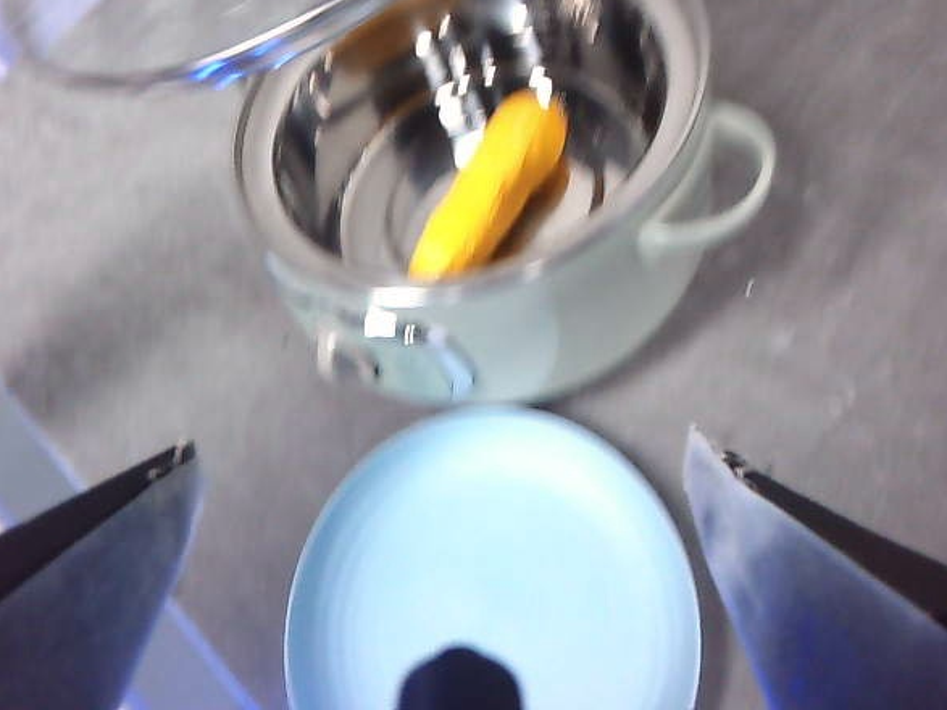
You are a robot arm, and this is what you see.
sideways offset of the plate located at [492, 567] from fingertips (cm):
right by 2.3
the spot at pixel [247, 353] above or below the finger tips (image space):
above
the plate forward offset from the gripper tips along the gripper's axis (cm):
18.6
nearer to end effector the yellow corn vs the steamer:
steamer
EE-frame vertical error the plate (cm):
down by 18.0
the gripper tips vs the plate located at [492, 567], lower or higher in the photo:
higher
